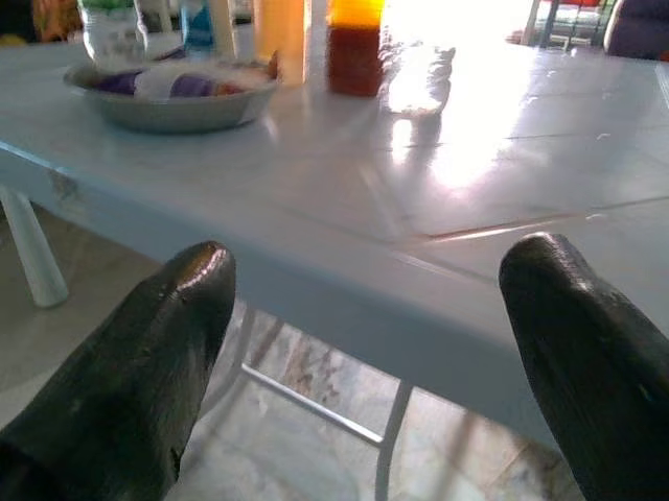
Looking through the camera, point <190, 96> is about 31 cm away.
In camera coordinates, point <101, 51> has a depth of 47 cm.
In camera coordinates, point <340, 236> has a depth of 21 cm.
Point <190, 96> lies at a distance from point <224, 450> of about 84 cm.
Going straight from point <536, 198> to point <101, 51> covers 47 cm.
